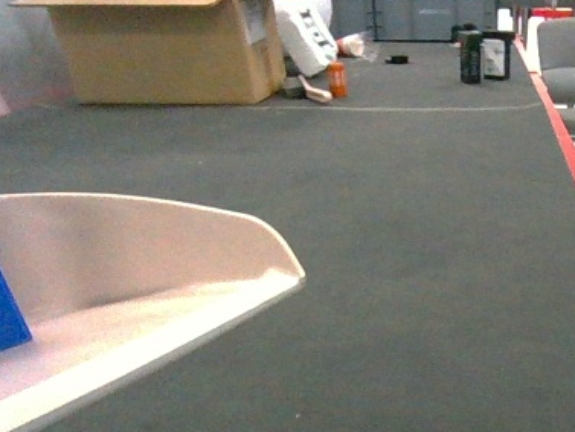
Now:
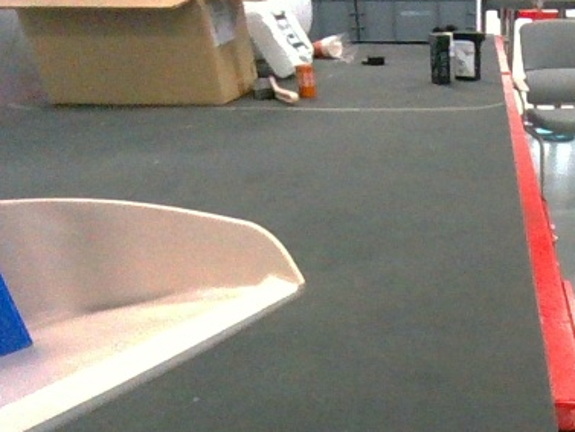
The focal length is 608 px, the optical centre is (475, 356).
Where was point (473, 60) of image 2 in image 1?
[503, 59]
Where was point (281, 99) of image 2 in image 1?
[313, 99]
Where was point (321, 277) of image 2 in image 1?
[398, 284]
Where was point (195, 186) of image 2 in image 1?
[245, 188]
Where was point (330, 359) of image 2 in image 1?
[428, 372]
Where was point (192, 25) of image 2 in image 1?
[226, 22]
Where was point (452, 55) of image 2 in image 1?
[482, 54]
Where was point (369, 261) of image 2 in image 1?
[443, 267]
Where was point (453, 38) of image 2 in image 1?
[483, 37]
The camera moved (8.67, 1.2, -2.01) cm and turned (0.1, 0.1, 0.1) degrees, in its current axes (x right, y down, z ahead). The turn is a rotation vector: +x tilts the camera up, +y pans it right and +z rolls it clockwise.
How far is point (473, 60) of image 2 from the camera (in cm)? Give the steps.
In image 1: (503, 59)
Lens distortion: small
With the camera's turn undone = (503, 59) rotated by (-0.1, -0.1, -0.1) degrees = (501, 60)
Shift in x = 501 − 473 = 28 px
Pixels from centre = 501 − 475 = 26 px
Depth = (focal length × move right − pixels from centre × move ahead) / shift = (608 × 8.67 − 26 × (-2.01)) / 28 = (5271.36 − (-52.26)) / 28 = 5323.62 / 28 = 190.1 cm
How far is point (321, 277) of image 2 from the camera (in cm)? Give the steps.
In image 1: (398, 284)
Lens distortion: small
With the camera's turn undone = (398, 284) rotated by (-0.1, -0.1, -0.1) degrees = (397, 285)
Shift in x = 397 − 321 = 76 px
Pixels from centre = 397 − 475 = -78 px
Depth = (focal length × move right − pixels from centre × move ahead) / shift = (608 × 8.67 − (-78) × (-2.01)) / 76 = (5271.36 − 156.78) / 76 = 5114.58 / 76 = 67.3 cm
